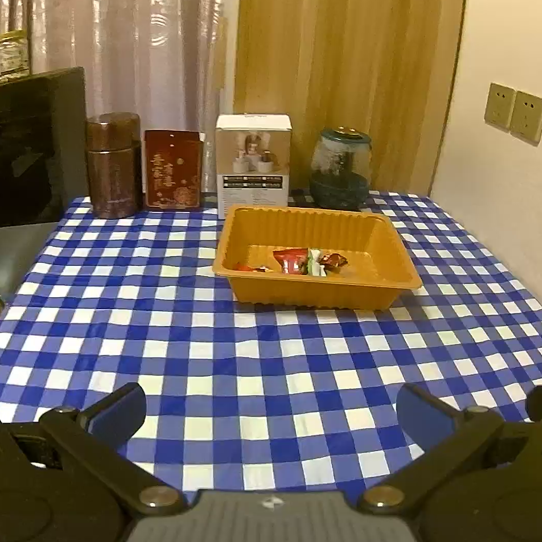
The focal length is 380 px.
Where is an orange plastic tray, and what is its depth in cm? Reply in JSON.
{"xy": [390, 297], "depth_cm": 50.9}
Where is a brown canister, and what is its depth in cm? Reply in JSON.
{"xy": [113, 166], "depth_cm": 65.0}
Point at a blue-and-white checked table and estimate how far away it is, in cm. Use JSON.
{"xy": [231, 359], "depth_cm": 44.5}
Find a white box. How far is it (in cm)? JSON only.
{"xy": [252, 161], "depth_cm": 67.0}
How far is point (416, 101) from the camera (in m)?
0.769
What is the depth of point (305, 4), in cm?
61.1
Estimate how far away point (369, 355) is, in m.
0.461
